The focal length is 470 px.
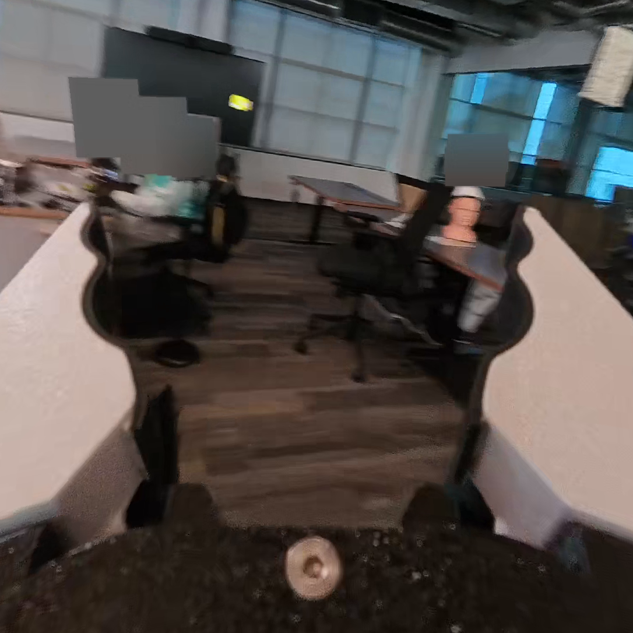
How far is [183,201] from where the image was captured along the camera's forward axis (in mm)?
2472

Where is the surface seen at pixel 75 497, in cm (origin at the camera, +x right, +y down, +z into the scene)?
(-3.1, 2.2, 6.5)

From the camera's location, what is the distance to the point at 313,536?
0.058 metres

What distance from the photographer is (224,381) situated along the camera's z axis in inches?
92.52

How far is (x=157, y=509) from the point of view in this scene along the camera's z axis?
2.199ft

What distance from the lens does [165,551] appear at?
0.056 meters

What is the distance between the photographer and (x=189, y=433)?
77.38 inches

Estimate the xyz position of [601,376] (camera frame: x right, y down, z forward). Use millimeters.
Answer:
(46, 9, 80)

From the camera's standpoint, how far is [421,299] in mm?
2953

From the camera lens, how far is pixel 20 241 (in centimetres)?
166.8

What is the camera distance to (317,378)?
2530mm

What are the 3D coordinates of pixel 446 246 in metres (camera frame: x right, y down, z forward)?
(0.790, -0.462, 2.855)
